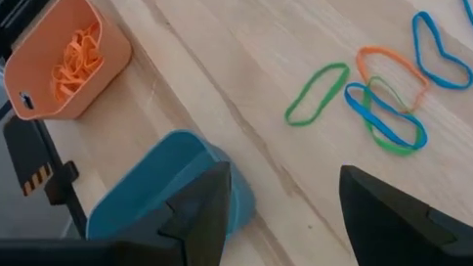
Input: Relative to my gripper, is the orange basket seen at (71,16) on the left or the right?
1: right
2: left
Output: 2
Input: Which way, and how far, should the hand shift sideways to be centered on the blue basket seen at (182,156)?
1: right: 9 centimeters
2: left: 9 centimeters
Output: 2
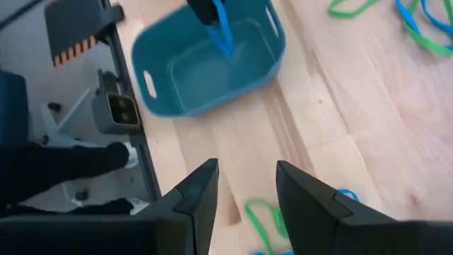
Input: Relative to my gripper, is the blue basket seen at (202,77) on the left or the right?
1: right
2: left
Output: 2
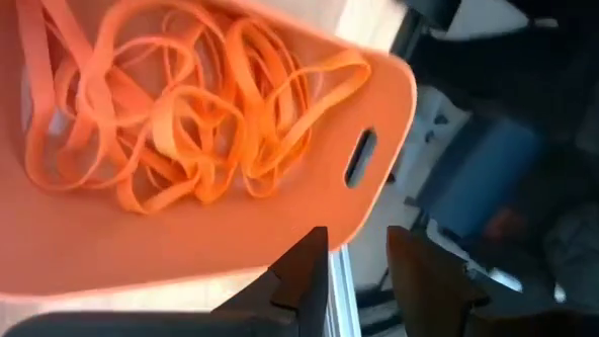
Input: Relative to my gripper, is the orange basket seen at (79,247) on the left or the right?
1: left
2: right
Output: 1
